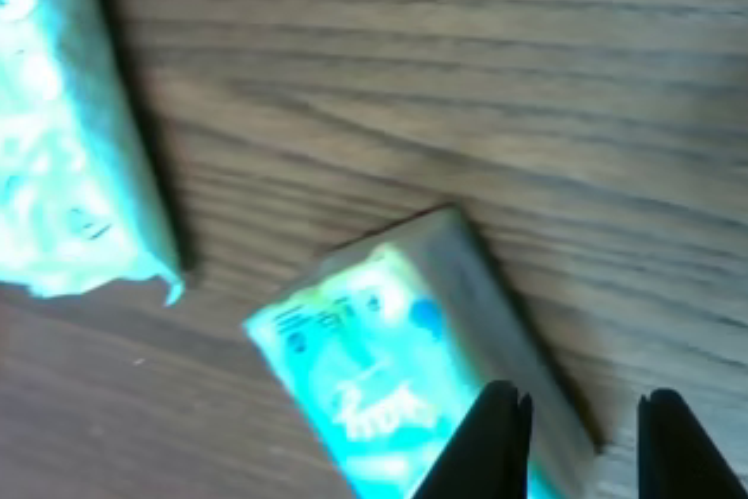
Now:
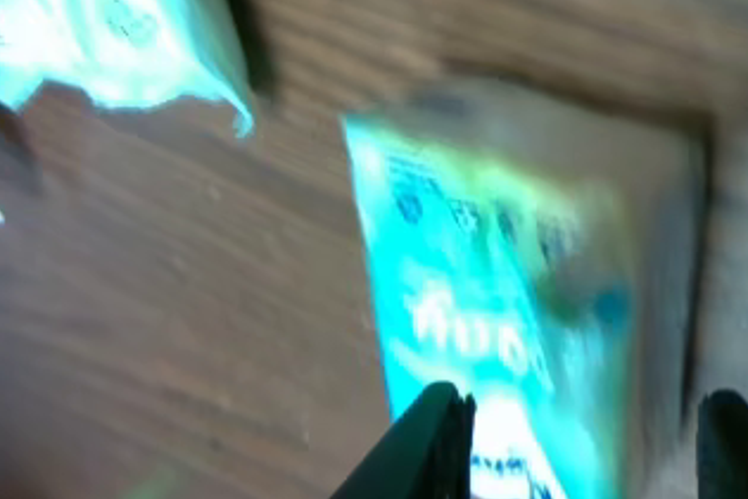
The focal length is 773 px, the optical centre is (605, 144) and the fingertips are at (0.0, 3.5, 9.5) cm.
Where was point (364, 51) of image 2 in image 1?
[272, 228]
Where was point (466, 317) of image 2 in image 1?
[373, 400]
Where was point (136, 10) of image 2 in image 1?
[91, 216]
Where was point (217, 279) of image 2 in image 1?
[135, 440]
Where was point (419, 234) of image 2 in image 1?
[310, 356]
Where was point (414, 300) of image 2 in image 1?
[337, 410]
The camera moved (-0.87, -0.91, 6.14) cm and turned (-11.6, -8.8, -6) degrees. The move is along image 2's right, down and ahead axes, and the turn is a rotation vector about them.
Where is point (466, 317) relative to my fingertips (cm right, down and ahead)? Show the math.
Same point in image 1: (373, 400)
Lens distortion: small
Without the rotation = (373, 400) rotated by (11.6, 8.8, 6) degrees = (489, 212)
Shift in y = 212 − 317 = -105 px
Pixels from centre = 212 − 144 = 68 px
Depth = (focal length × move down − pixels from centre × move ahead) / shift = (773 × (-0.91) − 68 × 6.14) / (-105) = (-703.43 − 417.52) / (-105) = -1120.95 / (-105) = 10.7 cm
Right of the camera = (x − centre x) × depth / focal length = (466 − 605) × 10.7 / 773 = -1.9 cm
Down from the camera = (y − centre y) × depth / focal length = (317 − 144) × 10.7 / 773 = 2.4 cm
From the fingertips = (right, down, depth) − fingertips = (-1.9, 2.4, 10.7) − (0.0, 3.5, 9.5) = (-1.9, -1.1, 1.2) cm
Between the fingers? no
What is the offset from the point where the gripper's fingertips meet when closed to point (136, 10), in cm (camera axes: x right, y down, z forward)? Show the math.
Same point in image 1: (91, 216)
Lens distortion: small
Without the rotation = (91, 216) rotated by (11.6, 8.8, 6) degrees = (248, 15)
Shift in x = 248 − 136 = 112 px
Pixels from centre = 248 − 605 = -357 px
Depth = (focal length × move right − pixels from centre × move ahead) / shift = (773 × (-0.87) − (-357) × 6.14) / 112 = (-672.51 − (-2191.98)) / 112 = 1519.47 / 112 = 13.6 cm
Right of the camera = (x − centre x) × depth / focal length = (136 − 605) × 13.6 / 773 = -8.3 cm
Down from the camera = (y − centre y) × depth / focal length = (10 − 144) × 13.6 / 773 = -2.4 cm
From the fingertips = (right, down, depth) − fingertips = (-8.3, -2.4, 13.6) − (0.0, 3.5, 9.5) = (-8.3, -5.9, 4.1) cm
Between the fingers? no
